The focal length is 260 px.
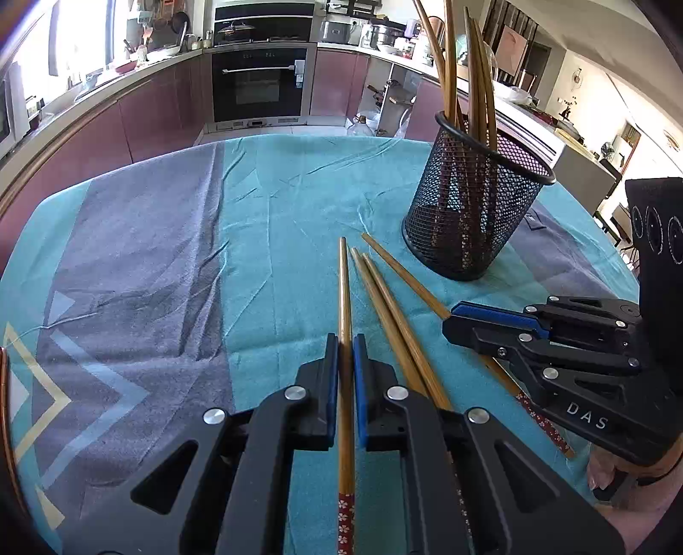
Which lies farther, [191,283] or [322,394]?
[191,283]

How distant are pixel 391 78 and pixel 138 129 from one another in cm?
141.4

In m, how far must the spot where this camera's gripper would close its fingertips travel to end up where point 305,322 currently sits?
0.022

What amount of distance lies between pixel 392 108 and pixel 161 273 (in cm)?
171.4

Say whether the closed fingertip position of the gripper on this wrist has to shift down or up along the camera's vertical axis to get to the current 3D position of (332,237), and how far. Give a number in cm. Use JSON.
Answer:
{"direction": "up", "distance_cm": 6.1}

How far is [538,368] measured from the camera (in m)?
0.082

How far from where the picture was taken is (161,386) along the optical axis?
3.87 inches

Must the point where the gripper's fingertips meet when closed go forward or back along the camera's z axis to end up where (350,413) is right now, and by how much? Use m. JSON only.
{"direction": "back", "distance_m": 0.028}

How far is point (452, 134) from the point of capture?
11.5 centimetres

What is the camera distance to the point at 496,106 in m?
0.597

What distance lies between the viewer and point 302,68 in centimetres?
160.3

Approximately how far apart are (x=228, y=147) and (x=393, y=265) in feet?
0.646

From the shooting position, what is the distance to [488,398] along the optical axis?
0.394 feet

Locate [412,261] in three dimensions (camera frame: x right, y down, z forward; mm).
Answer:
(48, -9, 175)

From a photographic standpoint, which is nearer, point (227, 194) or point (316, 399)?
point (316, 399)

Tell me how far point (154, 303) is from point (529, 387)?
19.5 centimetres

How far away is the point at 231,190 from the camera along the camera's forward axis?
192 millimetres

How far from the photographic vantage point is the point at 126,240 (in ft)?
0.481

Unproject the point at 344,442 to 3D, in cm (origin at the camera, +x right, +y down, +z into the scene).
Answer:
(0.1, 7.1, 9.4)

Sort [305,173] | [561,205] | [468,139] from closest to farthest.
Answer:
[468,139], [305,173], [561,205]

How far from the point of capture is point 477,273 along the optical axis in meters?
0.165

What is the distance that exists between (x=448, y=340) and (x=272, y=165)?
202 mm

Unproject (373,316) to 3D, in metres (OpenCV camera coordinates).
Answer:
(0.017, 0.023, 0.144)

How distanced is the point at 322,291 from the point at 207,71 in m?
2.266

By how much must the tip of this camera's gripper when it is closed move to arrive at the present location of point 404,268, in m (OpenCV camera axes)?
(0.040, -0.039, 0.036)

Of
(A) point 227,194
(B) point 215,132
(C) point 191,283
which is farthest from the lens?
(B) point 215,132

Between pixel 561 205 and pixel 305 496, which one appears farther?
pixel 561 205
